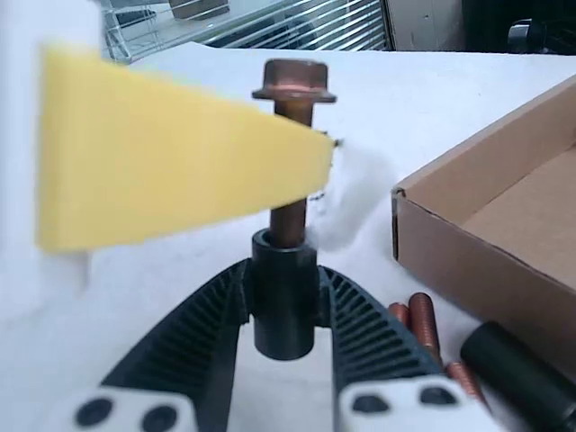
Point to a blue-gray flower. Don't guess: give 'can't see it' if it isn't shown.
can't see it
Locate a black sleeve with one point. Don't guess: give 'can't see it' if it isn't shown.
(283, 302)
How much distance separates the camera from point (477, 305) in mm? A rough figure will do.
about 177 mm
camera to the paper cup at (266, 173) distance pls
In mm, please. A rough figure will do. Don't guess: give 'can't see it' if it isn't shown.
can't see it
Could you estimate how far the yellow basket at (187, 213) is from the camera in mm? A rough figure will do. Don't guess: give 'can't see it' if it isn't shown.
can't see it
